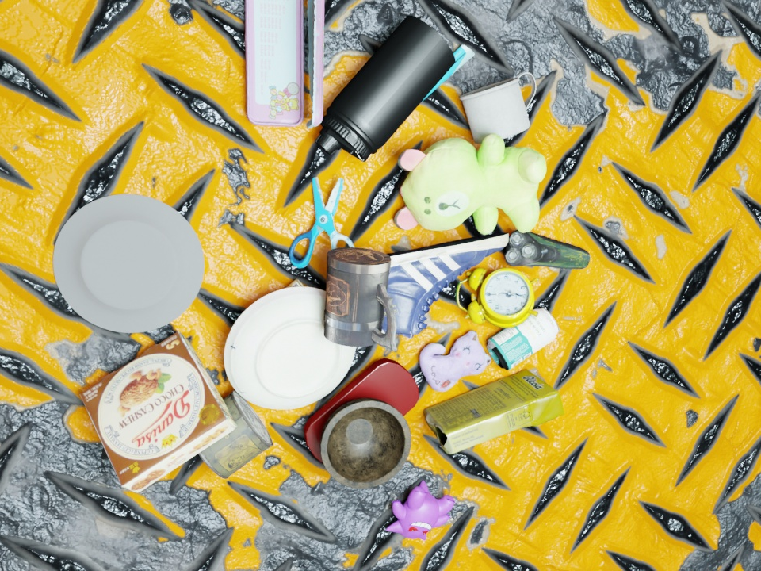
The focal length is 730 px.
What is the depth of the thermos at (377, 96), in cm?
94.3
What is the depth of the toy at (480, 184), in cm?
97.9
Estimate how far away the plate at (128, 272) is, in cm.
92.3
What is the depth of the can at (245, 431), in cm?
95.6
